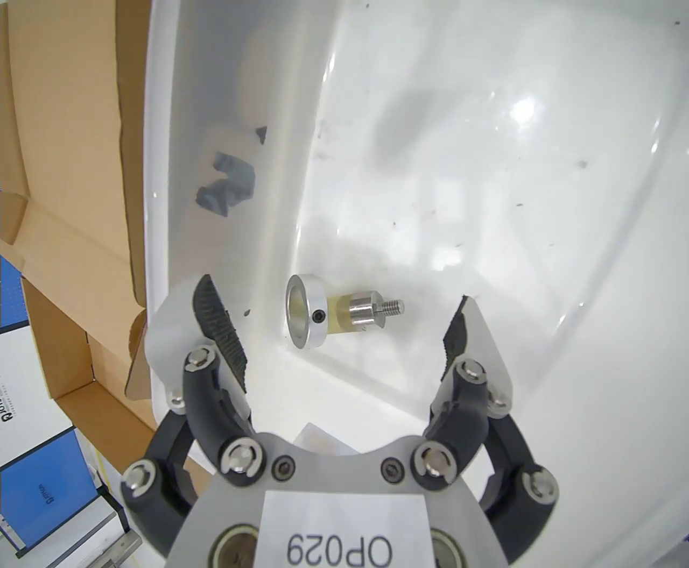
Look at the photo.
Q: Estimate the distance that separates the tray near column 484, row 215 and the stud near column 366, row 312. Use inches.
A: approx. 3.2 inches
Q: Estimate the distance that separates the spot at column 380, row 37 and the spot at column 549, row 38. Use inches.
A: approx. 3.2 inches
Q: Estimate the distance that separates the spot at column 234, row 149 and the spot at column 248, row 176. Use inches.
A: approx. 0.6 inches
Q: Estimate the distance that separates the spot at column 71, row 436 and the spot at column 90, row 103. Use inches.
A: approx. 156.3 inches
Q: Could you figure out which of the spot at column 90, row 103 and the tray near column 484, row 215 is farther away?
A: the spot at column 90, row 103
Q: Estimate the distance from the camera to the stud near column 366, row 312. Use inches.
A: approx. 5.8 inches
